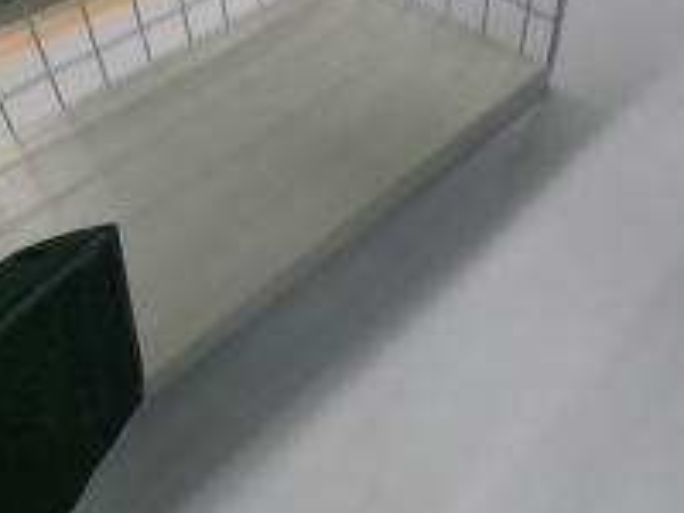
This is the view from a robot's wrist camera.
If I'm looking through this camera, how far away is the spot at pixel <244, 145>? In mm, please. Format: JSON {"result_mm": 345}
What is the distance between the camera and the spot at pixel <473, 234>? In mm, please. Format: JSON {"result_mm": 321}
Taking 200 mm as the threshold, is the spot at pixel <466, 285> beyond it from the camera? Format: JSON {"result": true}
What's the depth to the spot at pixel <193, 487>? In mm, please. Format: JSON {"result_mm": 250}
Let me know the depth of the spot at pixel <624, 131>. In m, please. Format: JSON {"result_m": 0.365}
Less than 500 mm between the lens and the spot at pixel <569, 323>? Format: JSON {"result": true}
